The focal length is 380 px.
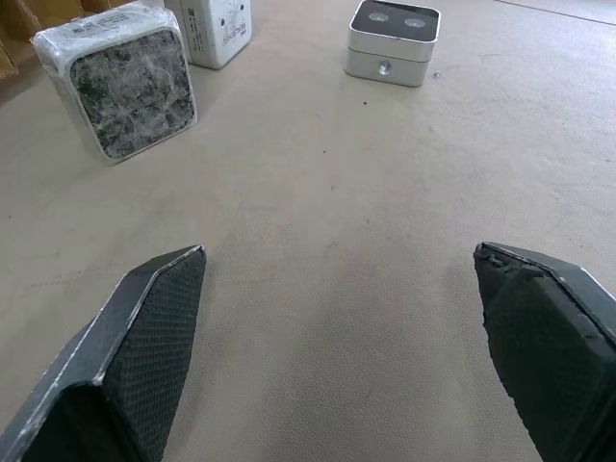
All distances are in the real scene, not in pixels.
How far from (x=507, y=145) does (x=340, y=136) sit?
0.07 m

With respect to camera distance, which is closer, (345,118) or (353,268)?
(353,268)

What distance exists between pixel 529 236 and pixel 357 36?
114 millimetres

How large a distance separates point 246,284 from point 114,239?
45mm

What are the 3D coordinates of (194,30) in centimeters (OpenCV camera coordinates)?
(-4.9, -9.0, 17.0)

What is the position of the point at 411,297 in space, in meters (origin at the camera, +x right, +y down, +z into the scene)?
(0.031, 0.020, 0.109)

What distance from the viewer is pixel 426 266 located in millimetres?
117

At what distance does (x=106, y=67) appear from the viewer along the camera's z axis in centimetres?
12.3

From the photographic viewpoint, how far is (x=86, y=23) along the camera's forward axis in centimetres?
12.8

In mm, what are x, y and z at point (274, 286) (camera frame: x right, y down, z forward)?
(-8, 16, 110)

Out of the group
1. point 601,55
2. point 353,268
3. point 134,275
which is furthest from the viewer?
point 601,55

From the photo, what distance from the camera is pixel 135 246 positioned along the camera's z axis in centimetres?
11.6

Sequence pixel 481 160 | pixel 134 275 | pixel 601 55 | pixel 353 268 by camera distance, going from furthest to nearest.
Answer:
pixel 601 55 > pixel 481 160 > pixel 353 268 > pixel 134 275

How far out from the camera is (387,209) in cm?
13.2

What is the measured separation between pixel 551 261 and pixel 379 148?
0.291 ft

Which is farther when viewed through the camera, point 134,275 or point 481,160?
point 481,160

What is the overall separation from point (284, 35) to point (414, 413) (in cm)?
20.4

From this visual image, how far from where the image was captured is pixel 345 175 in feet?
0.47

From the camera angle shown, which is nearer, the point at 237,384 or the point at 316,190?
the point at 237,384

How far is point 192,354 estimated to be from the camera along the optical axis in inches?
3.79

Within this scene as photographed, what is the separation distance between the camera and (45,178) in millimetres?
133

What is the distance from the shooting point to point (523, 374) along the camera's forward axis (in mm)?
74
